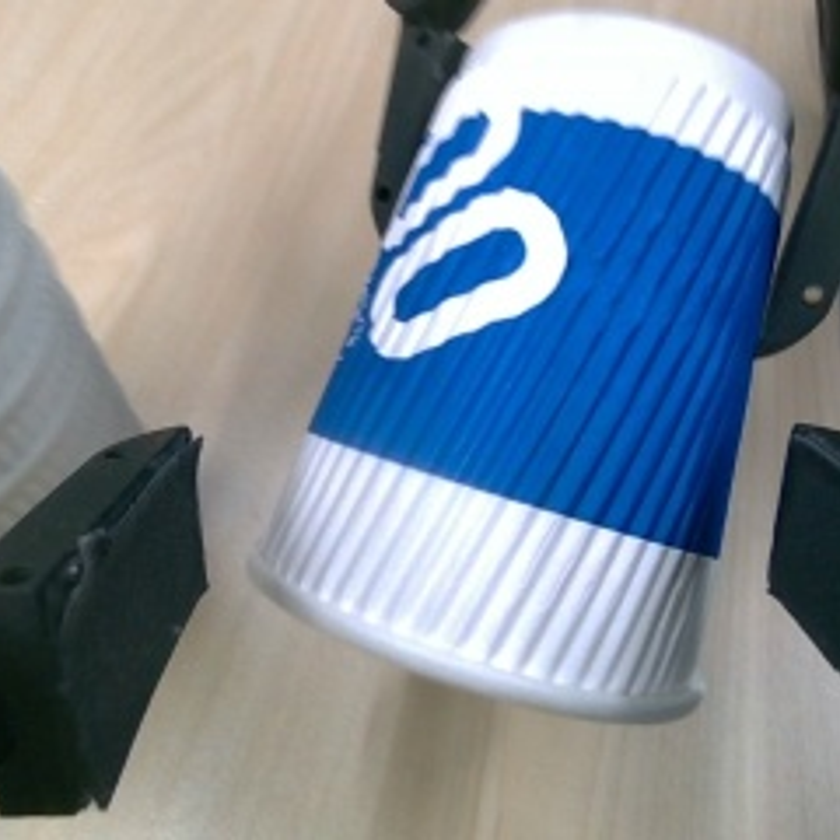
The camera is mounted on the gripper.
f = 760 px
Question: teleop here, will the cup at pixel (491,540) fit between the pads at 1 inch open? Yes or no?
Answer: No

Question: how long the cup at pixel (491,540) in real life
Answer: Around 4 inches, longest side.

